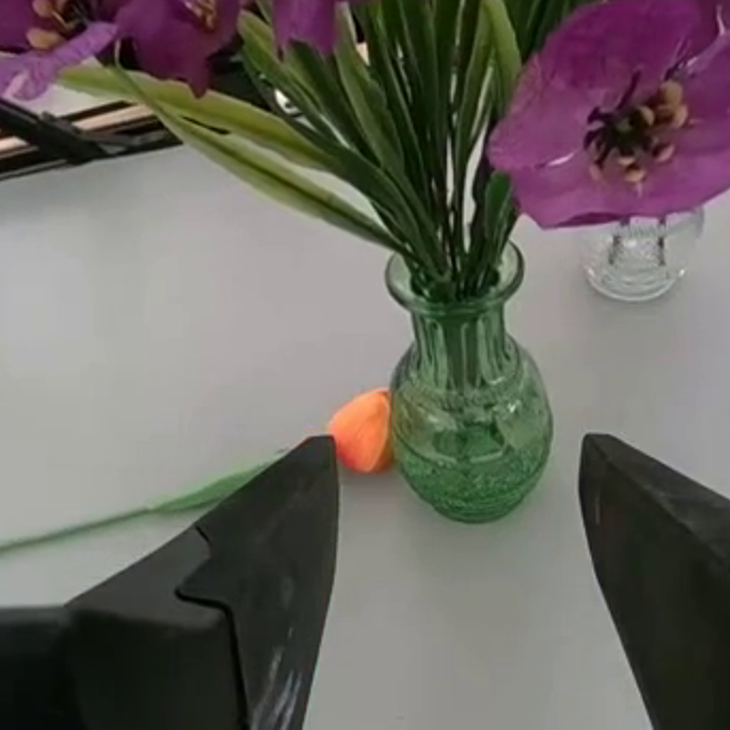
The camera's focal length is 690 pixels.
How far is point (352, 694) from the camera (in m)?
0.279
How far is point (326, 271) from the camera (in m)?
0.481
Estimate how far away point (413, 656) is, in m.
0.287
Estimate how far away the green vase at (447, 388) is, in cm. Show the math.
Actual size: about 6.4 cm
Endpoints: (393, 390), (544, 386)
Size in pixels = sqrt((544 - 393)^2 + (390 - 386)^2) = 151 px
Distance = focal length * actual size / size in pixels = 690 * 6.4 / 151 = 29.2 cm
